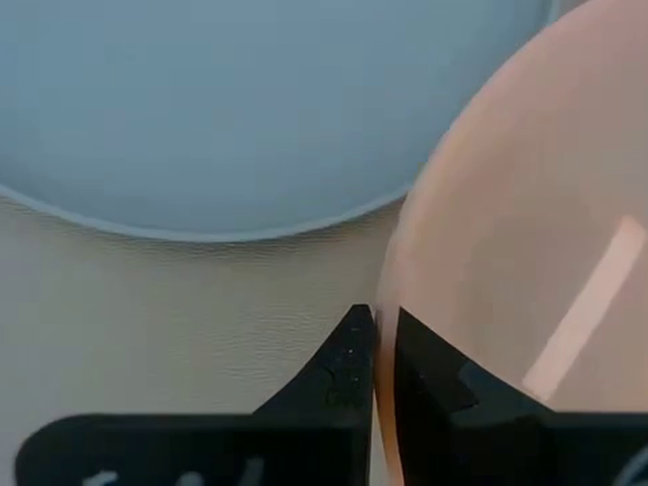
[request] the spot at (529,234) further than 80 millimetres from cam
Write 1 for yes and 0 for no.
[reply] 1
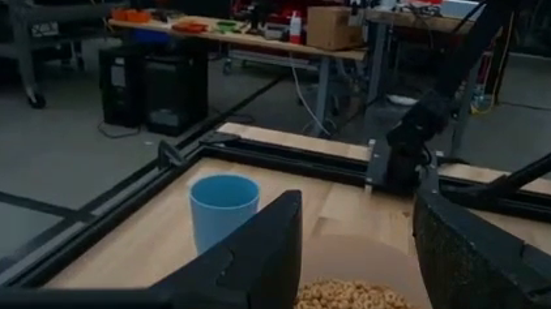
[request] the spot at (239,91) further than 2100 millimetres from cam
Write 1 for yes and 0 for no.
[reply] 1
